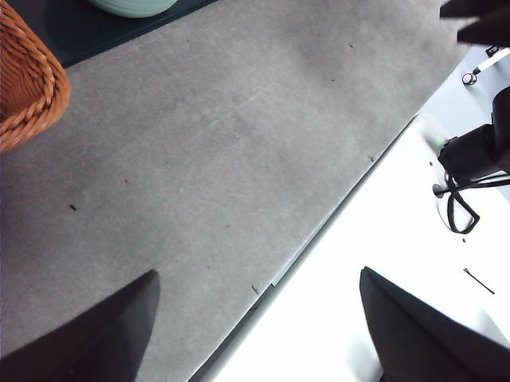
fingertip plane to the black stand near x=469, y=159	0.327 m
side offset the black stand near x=469, y=159	Right by 0.255 m
